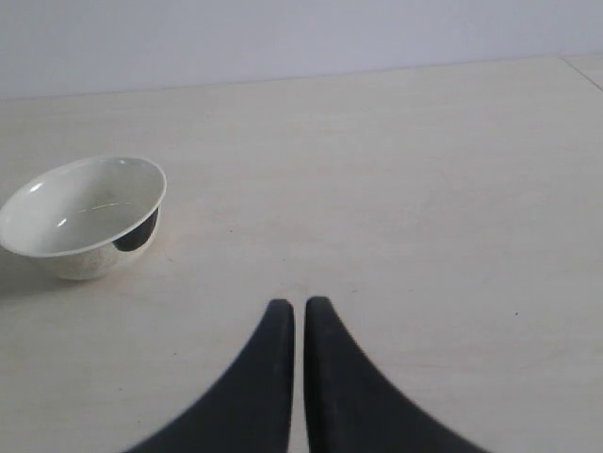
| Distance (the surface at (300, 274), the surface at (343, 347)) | 0.273 m |
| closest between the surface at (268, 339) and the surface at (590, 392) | The surface at (268, 339) |
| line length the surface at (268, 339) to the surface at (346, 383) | 0.021 m |
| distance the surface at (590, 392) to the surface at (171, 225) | 0.333 m |
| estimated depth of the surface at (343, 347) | 0.089 m |
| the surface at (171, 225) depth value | 0.419 m |
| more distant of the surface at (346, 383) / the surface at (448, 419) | The surface at (448, 419) |
